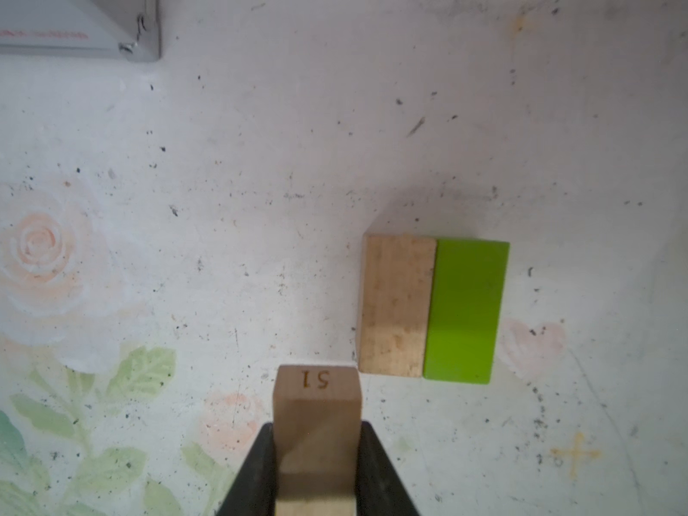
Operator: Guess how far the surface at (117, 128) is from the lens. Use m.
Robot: 0.147
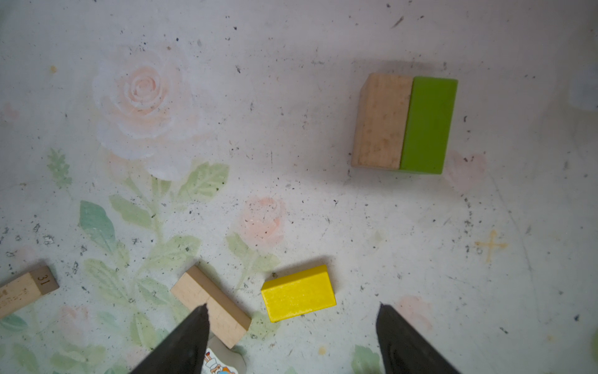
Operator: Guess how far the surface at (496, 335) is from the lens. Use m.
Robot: 0.186
